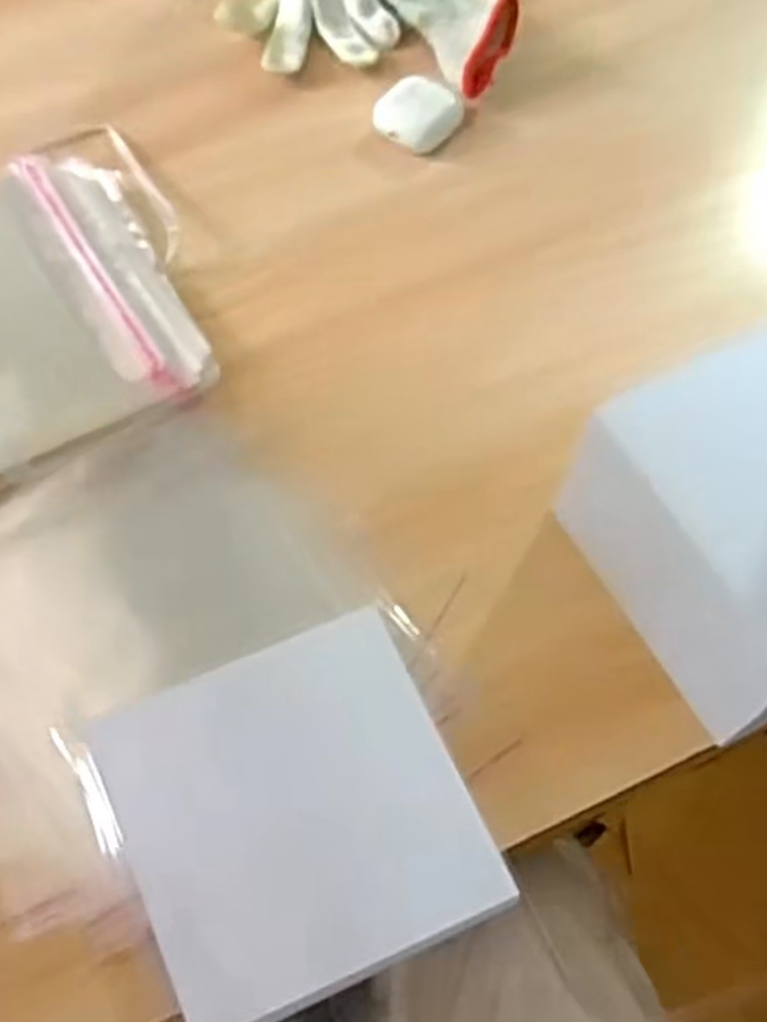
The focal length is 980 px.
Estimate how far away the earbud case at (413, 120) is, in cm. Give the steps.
Edges: (385, 91), (452, 138)
True size ≈ 5.3 cm
Apparent size = √((452 − 385)² + (138 − 91)²) = 82 px
Distance = focal length × true size ÷ apparent size = 980 × 5.3 ÷ 82 = 63.3 cm
